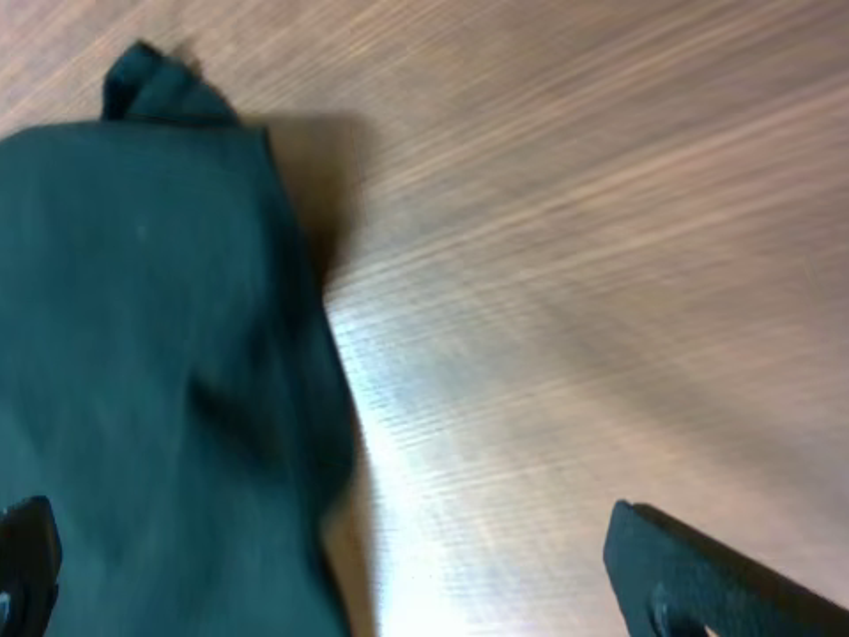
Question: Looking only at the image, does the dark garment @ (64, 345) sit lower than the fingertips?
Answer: No.

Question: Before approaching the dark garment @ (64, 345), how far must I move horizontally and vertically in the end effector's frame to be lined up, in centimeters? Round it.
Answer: Move 12 centimeters left and 4 centimeters down.

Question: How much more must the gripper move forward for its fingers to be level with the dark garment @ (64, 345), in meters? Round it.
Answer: Looks like 0.15 meters.

